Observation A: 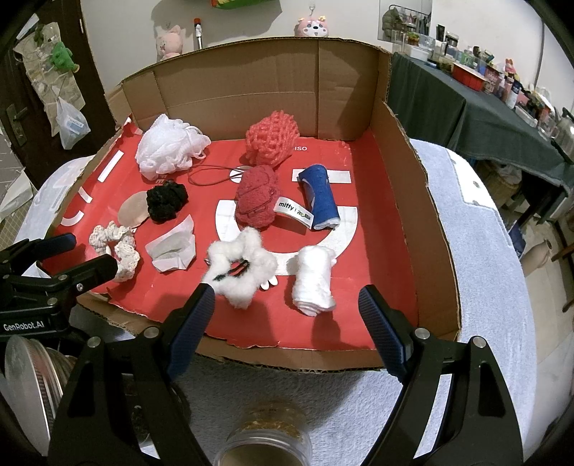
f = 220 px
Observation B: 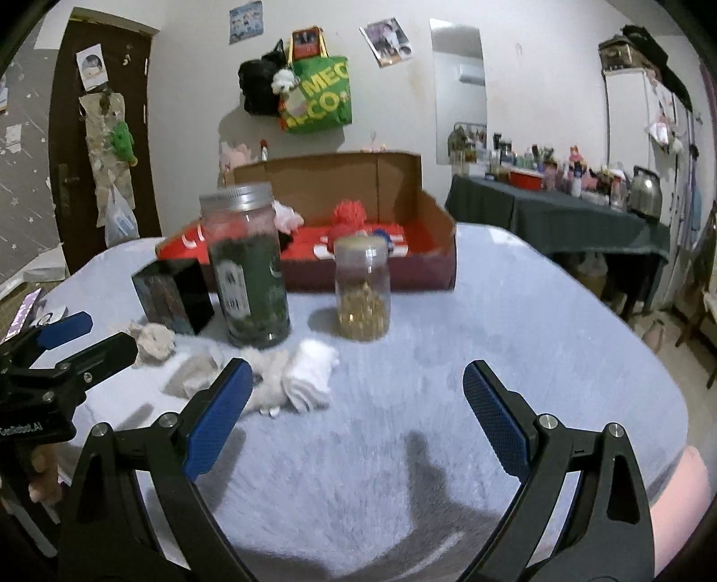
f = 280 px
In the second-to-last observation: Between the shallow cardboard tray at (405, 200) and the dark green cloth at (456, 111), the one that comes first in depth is the shallow cardboard tray.
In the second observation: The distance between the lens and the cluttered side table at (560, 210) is 29.3 inches.
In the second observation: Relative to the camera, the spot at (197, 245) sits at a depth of 14.7 inches.
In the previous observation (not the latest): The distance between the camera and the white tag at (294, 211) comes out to 7.0 inches.
